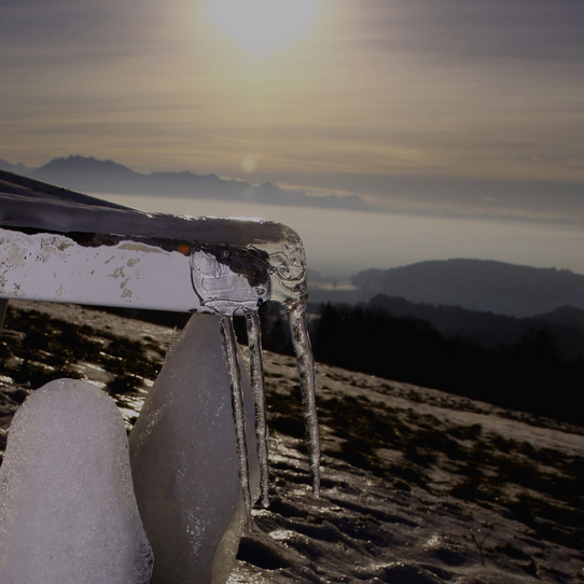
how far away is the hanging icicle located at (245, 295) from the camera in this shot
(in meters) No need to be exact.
Roughly 0.49 meters from the viewpoint.
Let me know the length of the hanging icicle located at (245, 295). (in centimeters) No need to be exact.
Looks like 16 centimeters.
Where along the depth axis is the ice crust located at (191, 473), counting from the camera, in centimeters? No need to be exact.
Depth: 71 centimeters.
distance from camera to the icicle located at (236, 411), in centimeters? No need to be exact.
Looks like 58 centimeters.
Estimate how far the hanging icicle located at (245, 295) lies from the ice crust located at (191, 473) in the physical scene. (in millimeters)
Approximately 255 millimeters.
